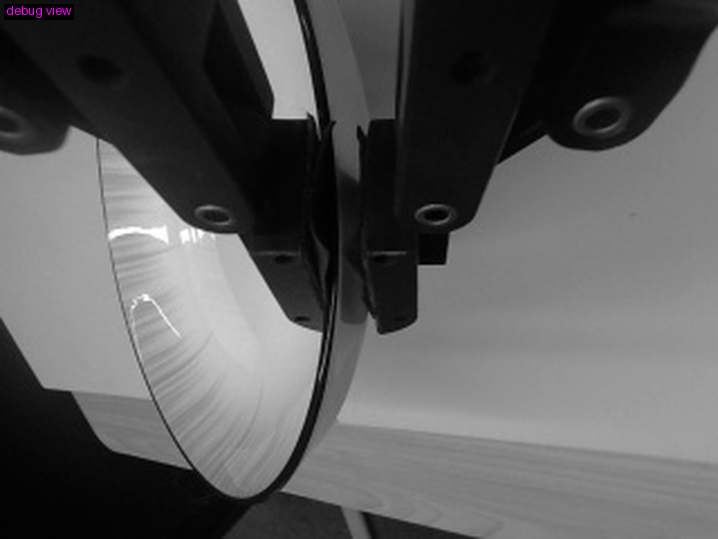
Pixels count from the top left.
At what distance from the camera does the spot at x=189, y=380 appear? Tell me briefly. About 7.8 inches.
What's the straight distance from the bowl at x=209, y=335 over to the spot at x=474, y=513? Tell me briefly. Just about 7.9 inches.
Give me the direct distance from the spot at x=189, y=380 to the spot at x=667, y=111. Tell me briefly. Roughly 7.7 inches.
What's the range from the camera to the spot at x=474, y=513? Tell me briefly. Roughly 11.6 inches.
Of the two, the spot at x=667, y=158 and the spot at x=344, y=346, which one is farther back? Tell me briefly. The more distant is the spot at x=667, y=158.
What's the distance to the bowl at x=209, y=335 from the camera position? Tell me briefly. Estimated at 8.0 inches.
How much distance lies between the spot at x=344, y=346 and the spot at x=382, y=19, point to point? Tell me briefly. It's about 5.2 inches.
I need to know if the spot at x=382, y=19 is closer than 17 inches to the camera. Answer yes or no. Yes
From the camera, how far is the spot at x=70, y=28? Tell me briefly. The spot at x=70, y=28 sits about 1.8 inches away.
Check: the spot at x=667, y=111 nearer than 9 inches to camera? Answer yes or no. Yes
